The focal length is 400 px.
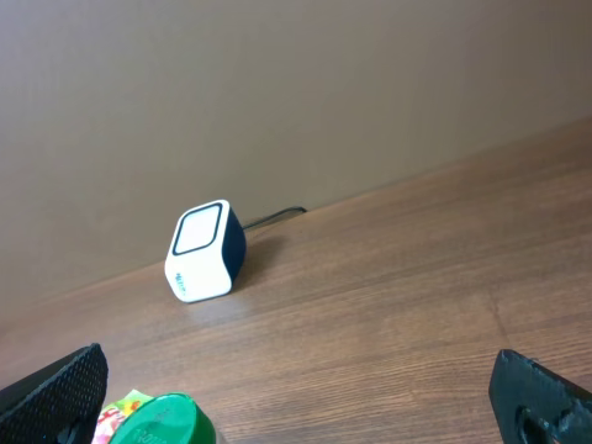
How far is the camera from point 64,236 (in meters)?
0.711

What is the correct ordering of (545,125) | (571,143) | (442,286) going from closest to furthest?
1. (442,286)
2. (571,143)
3. (545,125)

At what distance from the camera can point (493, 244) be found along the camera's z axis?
1.289 ft

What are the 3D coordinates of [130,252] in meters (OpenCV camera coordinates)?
(-0.297, 0.054, 0.717)

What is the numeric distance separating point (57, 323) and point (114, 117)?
0.360 m

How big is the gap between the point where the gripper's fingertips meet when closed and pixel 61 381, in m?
0.049

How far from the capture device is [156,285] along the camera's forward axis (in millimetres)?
639

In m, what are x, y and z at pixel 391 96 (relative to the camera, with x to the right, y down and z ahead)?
(0.133, -0.174, 0.553)

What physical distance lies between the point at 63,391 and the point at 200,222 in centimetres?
49.1

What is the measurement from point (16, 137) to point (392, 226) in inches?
23.14

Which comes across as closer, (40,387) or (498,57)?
(40,387)

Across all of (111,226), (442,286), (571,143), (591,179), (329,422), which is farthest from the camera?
(111,226)

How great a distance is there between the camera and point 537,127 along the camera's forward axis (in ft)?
1.821

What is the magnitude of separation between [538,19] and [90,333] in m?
0.743

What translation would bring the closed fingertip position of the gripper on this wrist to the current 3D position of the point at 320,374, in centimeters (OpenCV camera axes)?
(2.0, 9.6, 24.6)

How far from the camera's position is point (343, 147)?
1.950 ft

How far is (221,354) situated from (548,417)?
0.383 metres

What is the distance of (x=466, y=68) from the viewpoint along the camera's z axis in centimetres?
52.7

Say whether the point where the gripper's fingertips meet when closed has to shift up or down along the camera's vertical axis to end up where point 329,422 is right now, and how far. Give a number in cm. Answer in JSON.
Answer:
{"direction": "down", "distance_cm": 11.5}

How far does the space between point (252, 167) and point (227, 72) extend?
5.62 inches

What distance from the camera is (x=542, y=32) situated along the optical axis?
50.0 cm

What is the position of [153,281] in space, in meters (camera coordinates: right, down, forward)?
(-0.234, 0.098, 0.658)

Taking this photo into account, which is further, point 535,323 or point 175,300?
point 175,300

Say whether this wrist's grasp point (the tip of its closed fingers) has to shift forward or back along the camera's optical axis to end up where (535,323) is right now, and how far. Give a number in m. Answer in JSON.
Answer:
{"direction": "forward", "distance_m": 0.203}

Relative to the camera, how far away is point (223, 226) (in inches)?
20.95

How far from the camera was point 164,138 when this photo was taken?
1.994 ft

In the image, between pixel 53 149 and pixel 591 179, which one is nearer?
pixel 591 179
